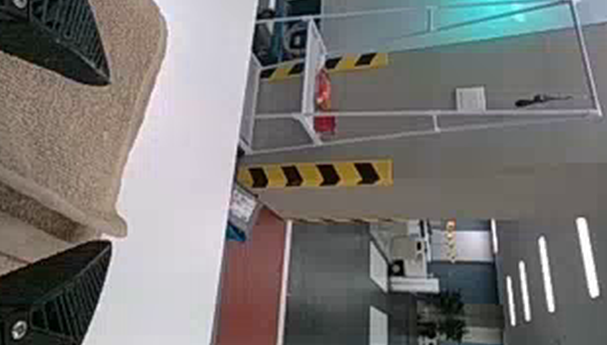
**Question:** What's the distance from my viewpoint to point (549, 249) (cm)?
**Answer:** Approximately 751.7 cm.

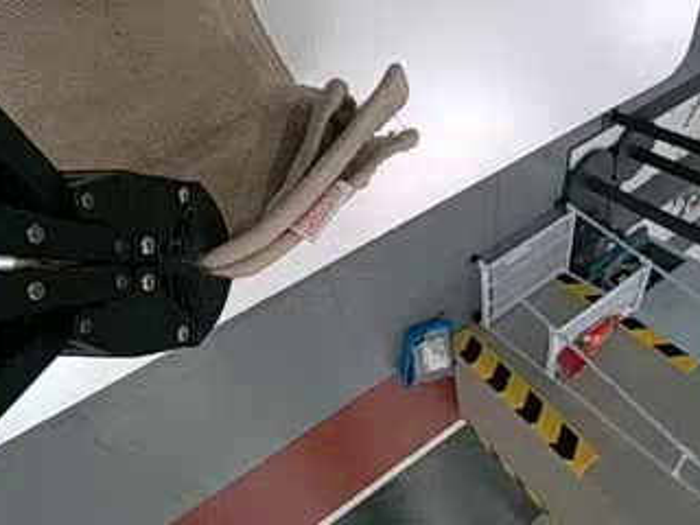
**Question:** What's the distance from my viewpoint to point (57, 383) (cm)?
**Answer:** Approximately 39.9 cm.

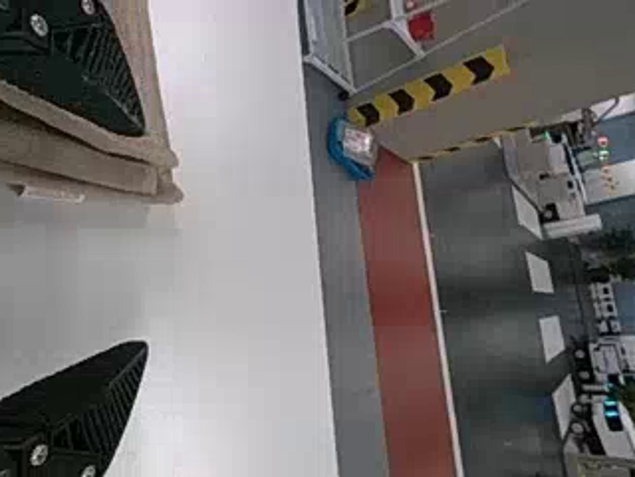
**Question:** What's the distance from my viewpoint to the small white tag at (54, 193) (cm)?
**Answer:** Approximately 21.0 cm.

